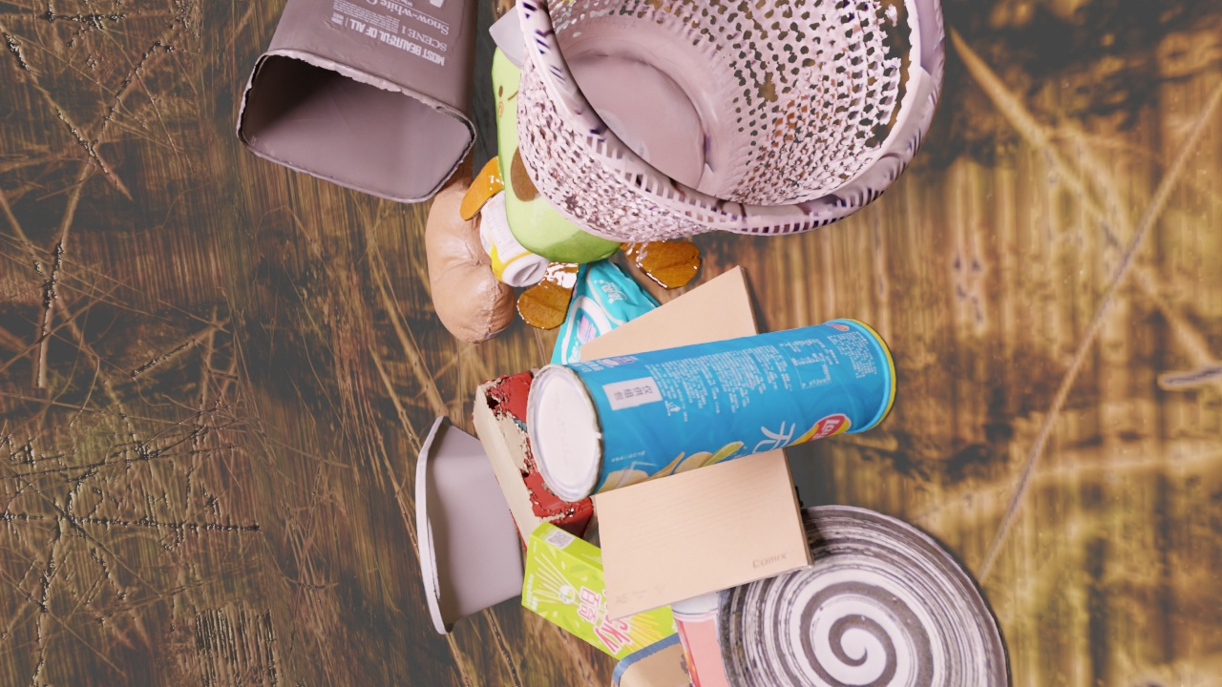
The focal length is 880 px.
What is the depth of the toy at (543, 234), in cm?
67.8
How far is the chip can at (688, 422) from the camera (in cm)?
48.7
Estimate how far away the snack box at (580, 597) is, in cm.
75.1
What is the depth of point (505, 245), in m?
0.80
